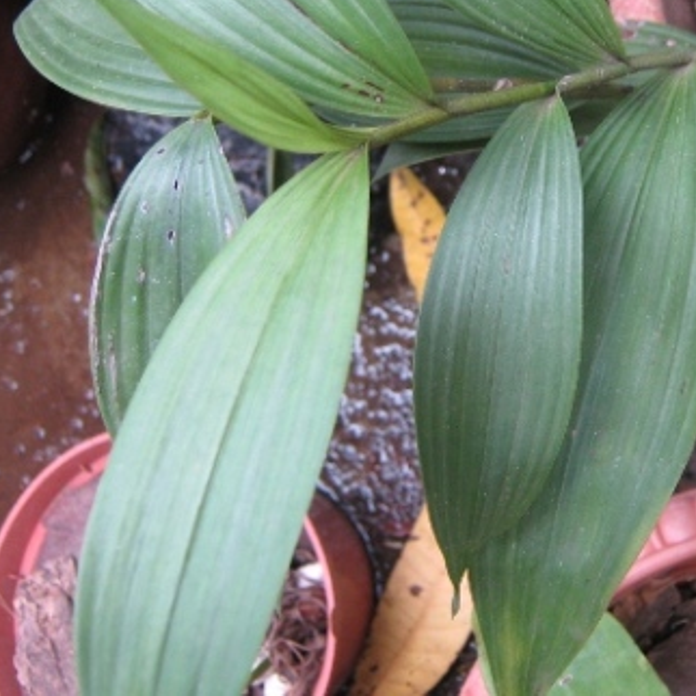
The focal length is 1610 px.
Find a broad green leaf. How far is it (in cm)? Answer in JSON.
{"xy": [502, 331], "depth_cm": 35.3}
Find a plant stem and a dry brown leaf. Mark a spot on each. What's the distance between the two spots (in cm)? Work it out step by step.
Plant stem: pixel (552, 87), depth: about 37.4 cm
Dry brown leaf: pixel (416, 225), depth: about 58.0 cm
Offset in the image plane: about 5.5 cm
Depth offset = 58.0 - 37.4 = 20.6 cm
Straight-line distance = sqrt(offset in the image plane^2 + depth offset^2) = sqrt(5.5^2 + 20.6^2) = 21.3 cm
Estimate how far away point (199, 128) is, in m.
0.371
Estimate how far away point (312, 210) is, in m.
0.323
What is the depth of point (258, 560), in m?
0.299
